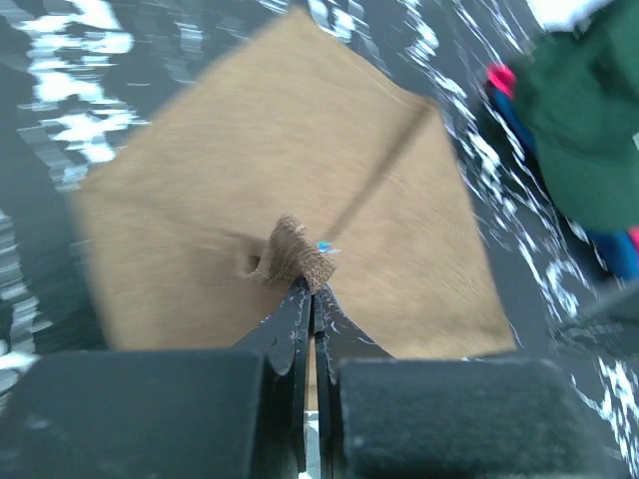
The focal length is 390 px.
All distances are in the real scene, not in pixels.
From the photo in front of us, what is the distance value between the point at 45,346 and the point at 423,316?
24.2 cm

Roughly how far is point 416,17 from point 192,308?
400 millimetres

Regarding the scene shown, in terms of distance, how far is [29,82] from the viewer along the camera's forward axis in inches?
9.50

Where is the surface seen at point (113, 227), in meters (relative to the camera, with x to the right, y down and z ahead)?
(-0.124, -0.010, 0.231)

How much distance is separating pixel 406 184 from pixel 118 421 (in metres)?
0.304

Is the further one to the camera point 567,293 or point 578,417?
point 567,293

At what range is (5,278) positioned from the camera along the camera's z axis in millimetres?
202

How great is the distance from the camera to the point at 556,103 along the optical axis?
15.59 inches

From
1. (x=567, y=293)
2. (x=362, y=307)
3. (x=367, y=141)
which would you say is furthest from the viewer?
(x=567, y=293)

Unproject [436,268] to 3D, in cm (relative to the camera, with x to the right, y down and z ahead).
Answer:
(9.0, 2.0, 30.3)

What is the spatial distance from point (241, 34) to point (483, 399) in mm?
355

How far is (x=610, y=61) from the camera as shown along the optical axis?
36.4 centimetres

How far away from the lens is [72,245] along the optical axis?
0.220 m

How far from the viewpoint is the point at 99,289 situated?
21.7cm

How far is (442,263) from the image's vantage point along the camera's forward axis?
1.003 feet

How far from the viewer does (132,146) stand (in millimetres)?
252

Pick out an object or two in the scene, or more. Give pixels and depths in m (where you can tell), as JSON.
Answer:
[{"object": "napkin", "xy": [300, 140], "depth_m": 0.305}, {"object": "blue-tipped utensil", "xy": [324, 246]}]

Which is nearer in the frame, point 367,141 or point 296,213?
point 296,213
